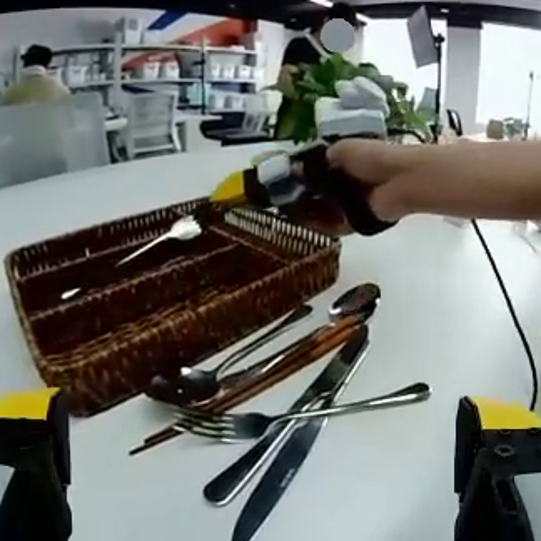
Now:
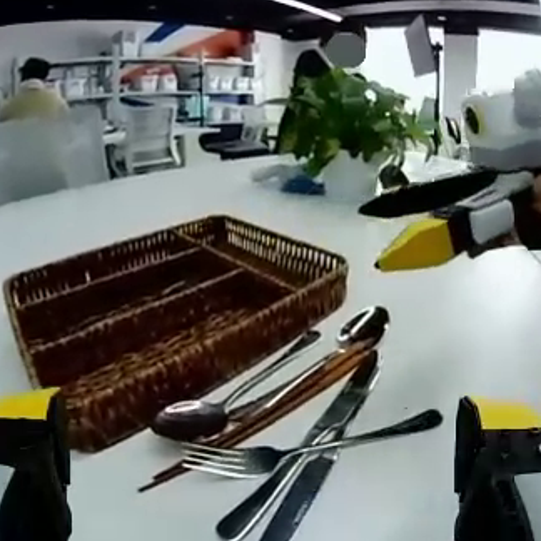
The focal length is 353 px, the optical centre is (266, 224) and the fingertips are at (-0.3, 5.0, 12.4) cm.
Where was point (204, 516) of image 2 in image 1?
[192, 479]
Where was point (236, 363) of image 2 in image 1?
[229, 332]
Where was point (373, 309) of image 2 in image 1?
[364, 285]
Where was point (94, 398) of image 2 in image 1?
[89, 360]
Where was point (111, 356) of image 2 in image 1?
[108, 325]
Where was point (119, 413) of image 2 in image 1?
[113, 376]
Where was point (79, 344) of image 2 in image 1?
[77, 312]
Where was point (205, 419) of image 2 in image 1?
[197, 385]
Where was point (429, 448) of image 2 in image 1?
[418, 419]
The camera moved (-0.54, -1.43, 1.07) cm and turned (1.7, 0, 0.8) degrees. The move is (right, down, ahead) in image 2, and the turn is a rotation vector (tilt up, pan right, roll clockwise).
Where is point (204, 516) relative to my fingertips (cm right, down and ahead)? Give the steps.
In image 1: (192, 479)
Lens distortion: too large to triangulate
Estimated depth ≈ 15.6 cm
Right of the camera ≈ -3.7 cm
Down from the camera ≈ 17.6 cm
Offset = (right, down, depth) − fingertips = (-3.7, 17.6, 15.6) − (-0.3, 5.0, 12.4) = (-3.4, 12.6, 3.2) cm
Would the fingertips close on that exact spot? no
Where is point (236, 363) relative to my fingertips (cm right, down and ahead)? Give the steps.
In image 1: (229, 332)
Lens distortion: too large to triangulate
Estimated depth ≈ 27.9 cm
Right of the camera ≈ -2.5 cm
Down from the camera ≈ 11.6 cm
Offset = (right, down, depth) − fingertips = (-2.5, 11.6, 27.9) − (-0.3, 5.0, 12.4) = (-2.2, 6.6, 15.5) cm
Would the fingertips close on that exact spot? no
